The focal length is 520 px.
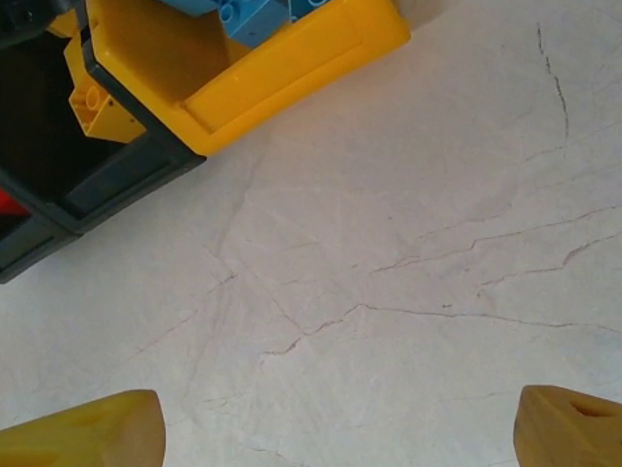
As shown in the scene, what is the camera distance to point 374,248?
235 mm

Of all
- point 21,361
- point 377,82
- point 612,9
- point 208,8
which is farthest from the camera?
point 21,361

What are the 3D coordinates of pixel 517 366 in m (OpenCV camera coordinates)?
(0.079, 0.051, 0.196)

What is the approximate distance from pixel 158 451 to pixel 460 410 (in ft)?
0.487

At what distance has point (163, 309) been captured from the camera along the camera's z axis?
325mm

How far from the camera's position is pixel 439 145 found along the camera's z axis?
0.216 m

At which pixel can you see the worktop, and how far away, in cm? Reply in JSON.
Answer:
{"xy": [508, 232], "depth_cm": 19.9}

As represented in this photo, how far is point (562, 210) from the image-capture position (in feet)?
0.612

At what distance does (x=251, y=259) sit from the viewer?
0.923 ft

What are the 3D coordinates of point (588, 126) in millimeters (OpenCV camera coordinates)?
(100, -38, 182)

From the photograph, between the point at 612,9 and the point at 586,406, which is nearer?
the point at 586,406

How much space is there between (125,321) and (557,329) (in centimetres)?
26.8

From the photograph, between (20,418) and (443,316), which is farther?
(20,418)

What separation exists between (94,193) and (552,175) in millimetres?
241

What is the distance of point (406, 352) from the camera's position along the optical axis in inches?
8.85

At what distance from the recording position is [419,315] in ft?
0.725

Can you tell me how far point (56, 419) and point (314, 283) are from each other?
7.08 inches

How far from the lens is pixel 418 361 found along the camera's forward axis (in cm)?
22.1
